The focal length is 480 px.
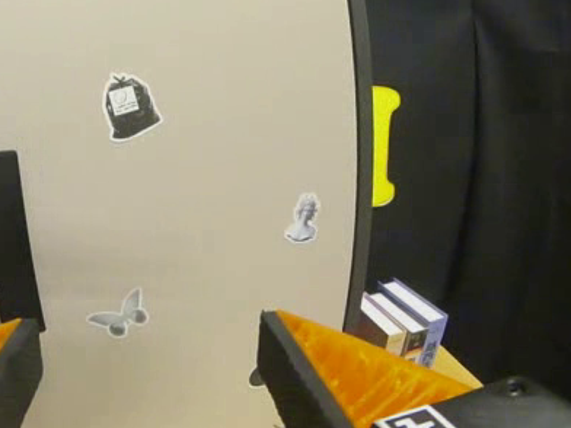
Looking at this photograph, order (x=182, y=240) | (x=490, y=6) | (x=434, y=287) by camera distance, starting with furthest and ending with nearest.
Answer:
(x=434, y=287), (x=490, y=6), (x=182, y=240)

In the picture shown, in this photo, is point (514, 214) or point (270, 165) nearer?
point (270, 165)

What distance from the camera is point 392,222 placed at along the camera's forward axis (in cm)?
109.4

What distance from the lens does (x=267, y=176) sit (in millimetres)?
371

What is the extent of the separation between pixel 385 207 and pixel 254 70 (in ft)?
2.575

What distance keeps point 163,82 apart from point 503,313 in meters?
1.114

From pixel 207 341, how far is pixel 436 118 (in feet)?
2.789

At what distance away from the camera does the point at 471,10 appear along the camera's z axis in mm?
998

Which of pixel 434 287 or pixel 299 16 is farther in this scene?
pixel 434 287

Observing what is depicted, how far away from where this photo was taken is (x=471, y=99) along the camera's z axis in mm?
1063

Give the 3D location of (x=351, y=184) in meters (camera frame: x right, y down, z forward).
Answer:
(0.060, -0.029, 0.430)

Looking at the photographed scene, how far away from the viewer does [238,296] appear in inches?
15.43

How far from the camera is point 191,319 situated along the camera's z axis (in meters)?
0.373

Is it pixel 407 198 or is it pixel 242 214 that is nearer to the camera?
pixel 242 214

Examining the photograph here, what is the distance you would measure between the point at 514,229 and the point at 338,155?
0.829m

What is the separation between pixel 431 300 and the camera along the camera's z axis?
4.012 ft

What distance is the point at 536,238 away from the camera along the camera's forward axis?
100.5 centimetres

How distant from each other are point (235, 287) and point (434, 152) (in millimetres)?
815

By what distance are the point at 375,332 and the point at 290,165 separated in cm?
38.7

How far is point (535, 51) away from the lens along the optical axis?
0.897 metres

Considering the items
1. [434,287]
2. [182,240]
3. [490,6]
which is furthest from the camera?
[434,287]

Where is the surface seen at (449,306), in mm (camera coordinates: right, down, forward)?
(459, 301, 1245)

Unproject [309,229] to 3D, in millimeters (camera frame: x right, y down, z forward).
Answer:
(21, 15, 414)
